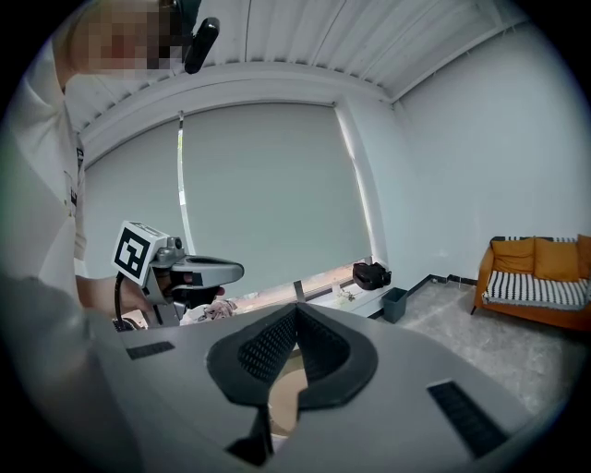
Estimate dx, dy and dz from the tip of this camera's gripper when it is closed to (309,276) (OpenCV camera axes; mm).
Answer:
(131, 334, 1191)

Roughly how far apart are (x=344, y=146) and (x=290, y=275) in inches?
59.72

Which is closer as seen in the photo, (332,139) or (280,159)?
(280,159)

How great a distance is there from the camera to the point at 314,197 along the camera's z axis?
4.232 feet

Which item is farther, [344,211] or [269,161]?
[344,211]

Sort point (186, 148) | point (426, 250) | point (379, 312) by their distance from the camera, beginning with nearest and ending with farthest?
point (186, 148), point (379, 312), point (426, 250)

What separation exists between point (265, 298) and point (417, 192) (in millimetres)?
2320

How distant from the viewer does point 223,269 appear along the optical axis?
19.0 cm

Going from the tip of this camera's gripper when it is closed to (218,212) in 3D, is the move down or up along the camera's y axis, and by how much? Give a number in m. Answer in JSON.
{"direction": "up", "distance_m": 0.259}

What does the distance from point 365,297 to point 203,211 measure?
1.705 m

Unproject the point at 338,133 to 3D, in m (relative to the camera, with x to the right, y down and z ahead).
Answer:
(0.478, -1.183, 1.354)

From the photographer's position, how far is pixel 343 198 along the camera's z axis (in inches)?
53.93

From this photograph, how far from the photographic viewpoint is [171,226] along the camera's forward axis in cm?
97.3

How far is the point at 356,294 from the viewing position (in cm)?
129.2

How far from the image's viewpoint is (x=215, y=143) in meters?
1.044

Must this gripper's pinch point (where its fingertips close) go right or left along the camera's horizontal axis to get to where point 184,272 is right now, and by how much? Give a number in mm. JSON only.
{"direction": "left", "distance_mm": 160}

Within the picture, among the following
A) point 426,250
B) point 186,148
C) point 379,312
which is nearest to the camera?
point 186,148

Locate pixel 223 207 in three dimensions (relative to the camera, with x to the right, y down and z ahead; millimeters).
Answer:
(-621, -246, 1094)

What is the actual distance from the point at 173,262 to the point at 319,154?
148.6cm

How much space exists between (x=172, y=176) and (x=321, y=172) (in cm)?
142.7

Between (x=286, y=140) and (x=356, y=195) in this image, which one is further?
(x=356, y=195)

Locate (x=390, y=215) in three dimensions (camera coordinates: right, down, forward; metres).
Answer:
(0.982, -0.216, 1.299)

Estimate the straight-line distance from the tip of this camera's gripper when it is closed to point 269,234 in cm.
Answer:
111.5

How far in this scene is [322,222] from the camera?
131.6 centimetres

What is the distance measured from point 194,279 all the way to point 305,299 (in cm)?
132.0

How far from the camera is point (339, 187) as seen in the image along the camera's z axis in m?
1.358

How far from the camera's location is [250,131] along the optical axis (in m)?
1.119
